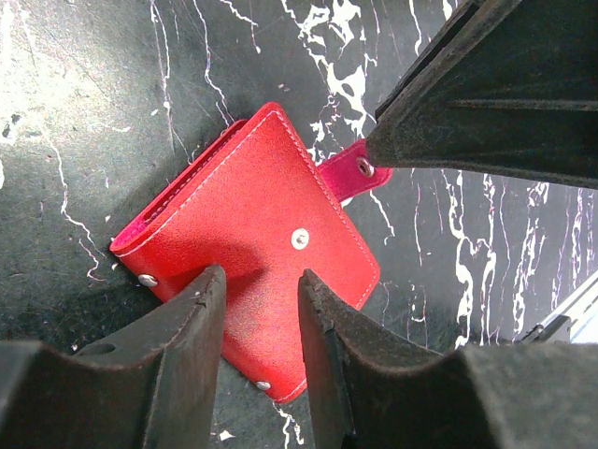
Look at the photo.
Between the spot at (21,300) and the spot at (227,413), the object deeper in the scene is the spot at (227,413).
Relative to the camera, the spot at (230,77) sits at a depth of 15.6 cm.
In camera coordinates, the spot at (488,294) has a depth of 34.2 cm.
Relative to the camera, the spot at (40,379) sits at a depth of 3.4 cm.
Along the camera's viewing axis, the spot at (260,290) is 16.0 cm out.
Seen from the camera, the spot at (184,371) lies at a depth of 7.8 cm.
